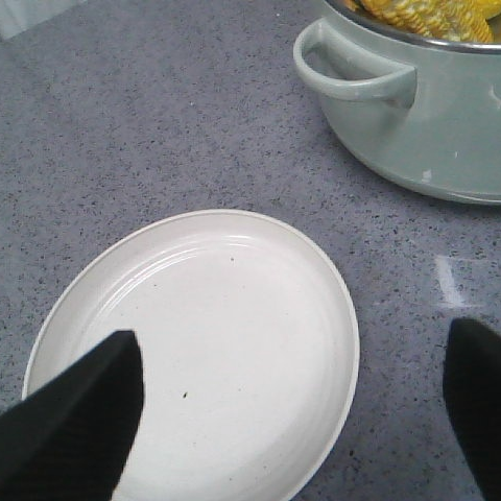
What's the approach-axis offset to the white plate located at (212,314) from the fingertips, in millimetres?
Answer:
185
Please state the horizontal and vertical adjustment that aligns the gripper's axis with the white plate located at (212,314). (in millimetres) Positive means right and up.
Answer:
-49, -100
